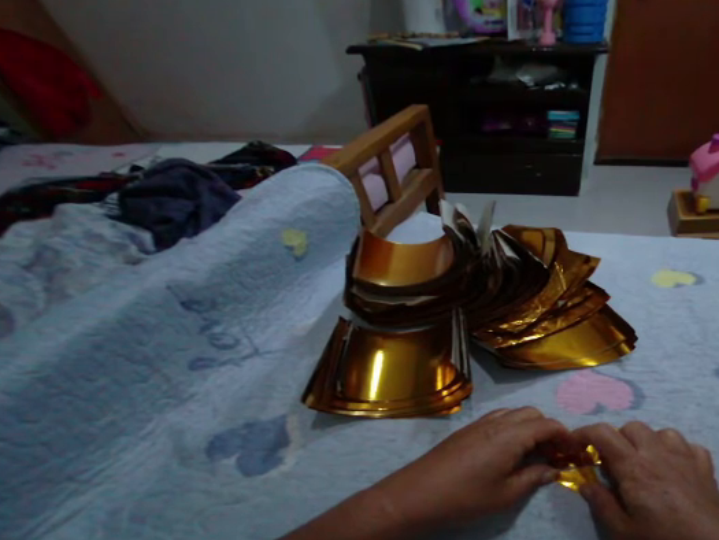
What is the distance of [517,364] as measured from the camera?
36.1cm

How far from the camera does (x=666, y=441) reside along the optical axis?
0.747 ft

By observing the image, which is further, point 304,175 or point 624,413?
point 304,175

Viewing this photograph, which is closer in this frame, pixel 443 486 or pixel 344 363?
pixel 443 486

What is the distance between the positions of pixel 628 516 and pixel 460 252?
0.315 metres

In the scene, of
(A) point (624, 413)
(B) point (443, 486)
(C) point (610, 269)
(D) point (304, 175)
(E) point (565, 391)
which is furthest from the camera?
(D) point (304, 175)

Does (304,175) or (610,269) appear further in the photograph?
(304,175)

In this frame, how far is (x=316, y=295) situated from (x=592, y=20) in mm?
1566

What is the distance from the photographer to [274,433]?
37.2 centimetres

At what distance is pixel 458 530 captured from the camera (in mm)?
230

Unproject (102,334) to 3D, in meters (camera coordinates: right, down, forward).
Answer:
(-0.196, 0.074, 0.434)

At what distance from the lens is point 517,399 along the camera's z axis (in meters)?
0.333

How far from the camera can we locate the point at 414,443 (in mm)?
325

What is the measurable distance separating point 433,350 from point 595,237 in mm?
366

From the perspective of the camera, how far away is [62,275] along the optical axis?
524mm

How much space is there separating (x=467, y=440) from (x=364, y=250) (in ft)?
0.957

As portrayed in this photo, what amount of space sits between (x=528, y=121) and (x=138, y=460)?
1855 mm

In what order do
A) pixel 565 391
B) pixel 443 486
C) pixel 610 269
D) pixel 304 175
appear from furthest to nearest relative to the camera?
pixel 304 175, pixel 610 269, pixel 565 391, pixel 443 486

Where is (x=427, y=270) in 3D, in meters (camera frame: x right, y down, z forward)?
(0.065, -0.002, 0.427)

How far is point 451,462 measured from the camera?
0.774 ft

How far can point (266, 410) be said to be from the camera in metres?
0.397

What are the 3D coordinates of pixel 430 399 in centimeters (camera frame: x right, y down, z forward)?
(4.9, 13.0, 31.7)

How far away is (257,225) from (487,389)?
14.72 inches
